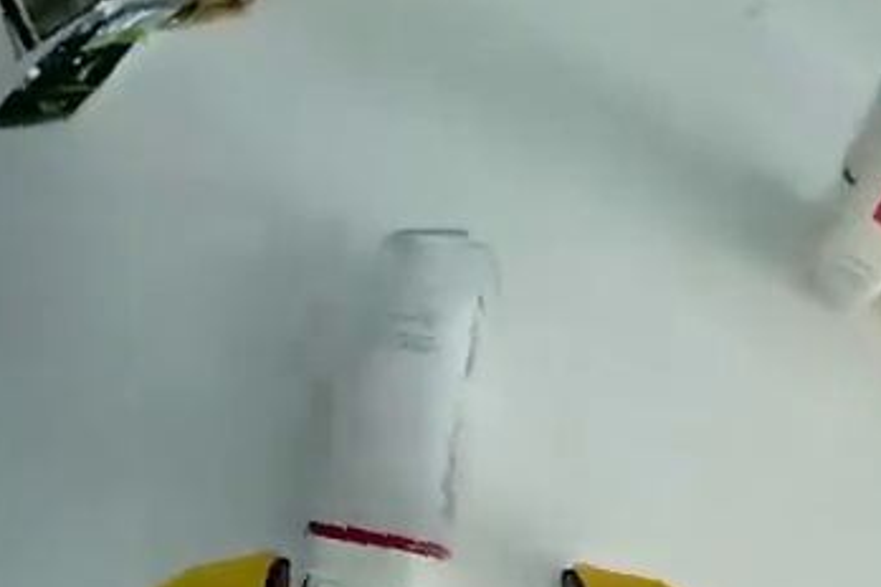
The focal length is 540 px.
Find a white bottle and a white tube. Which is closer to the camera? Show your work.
White bottle: at (862, 256), depth ~ 12.8 cm
White tube: at (378, 530), depth ~ 10.6 cm
Comparison: 10.6 < 12.8
Closer: white tube
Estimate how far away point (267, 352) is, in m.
0.157
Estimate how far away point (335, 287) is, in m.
0.169
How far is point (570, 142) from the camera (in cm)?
20.1
